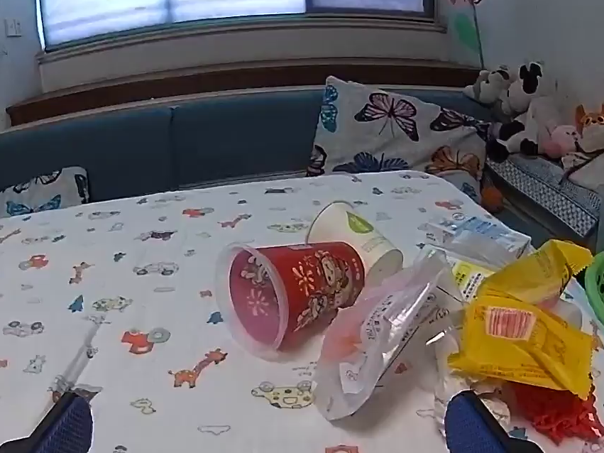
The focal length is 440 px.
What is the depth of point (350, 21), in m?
1.871
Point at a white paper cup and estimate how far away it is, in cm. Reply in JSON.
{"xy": [338, 224], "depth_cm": 42.0}
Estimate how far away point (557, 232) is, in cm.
106.8
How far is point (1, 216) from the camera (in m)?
1.194
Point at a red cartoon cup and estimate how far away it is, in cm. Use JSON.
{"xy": [279, 294], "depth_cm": 31.5}
